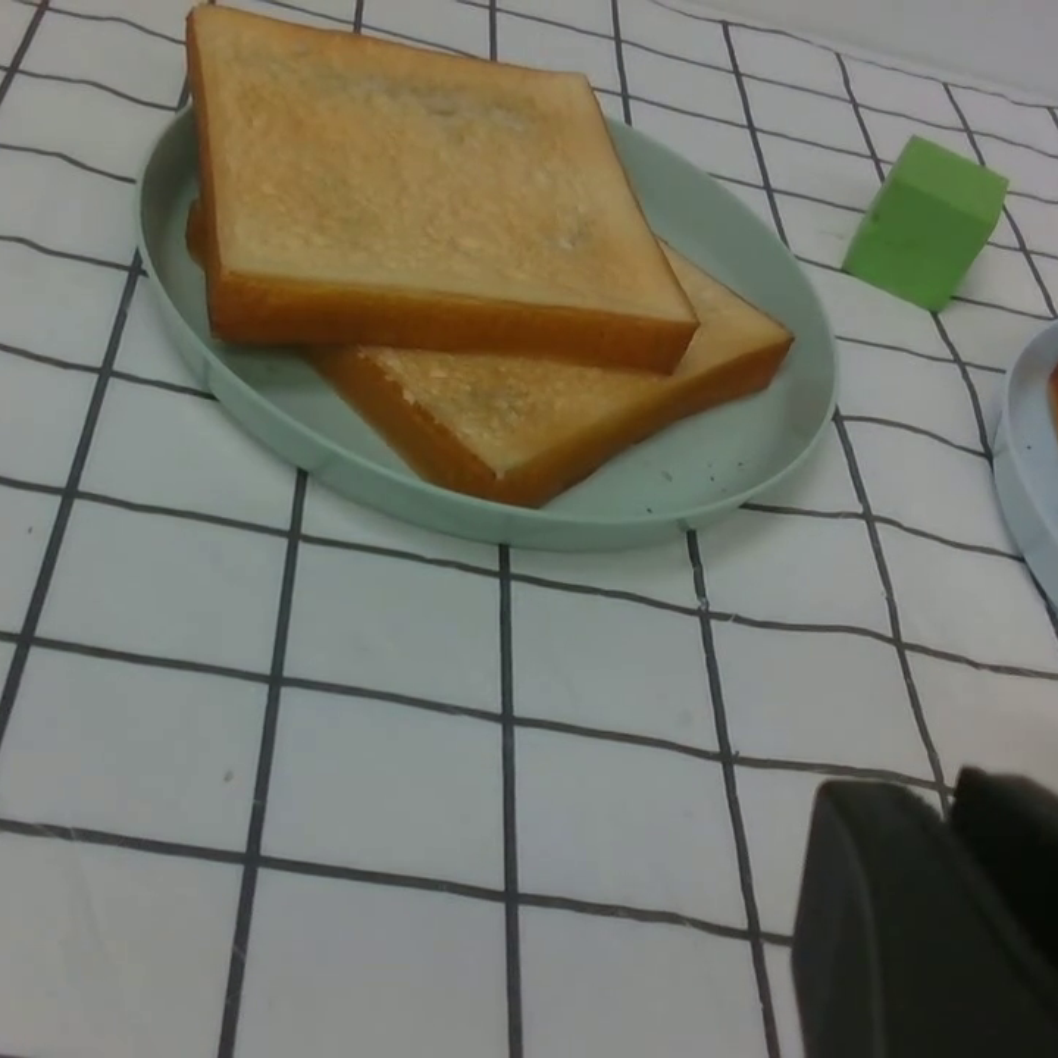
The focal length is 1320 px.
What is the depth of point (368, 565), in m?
0.29
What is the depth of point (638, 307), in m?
0.32
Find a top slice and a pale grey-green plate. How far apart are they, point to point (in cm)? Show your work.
Top slice: pixel (426, 225), depth ≈ 31.8 cm
Pale grey-green plate: pixel (686, 475), depth ≈ 33.2 cm
Difference across the image ≈ 8.8 cm
Depth difference = 33.2 − 31.8 = 1.4 cm
Total distance = √(difference across the image² + depth difference²) = √(8.8² + 1.4²) = 8.9 cm
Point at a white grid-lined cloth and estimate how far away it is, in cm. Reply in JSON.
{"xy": [21, 744], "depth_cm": 23.8}
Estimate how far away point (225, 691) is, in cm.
25.6
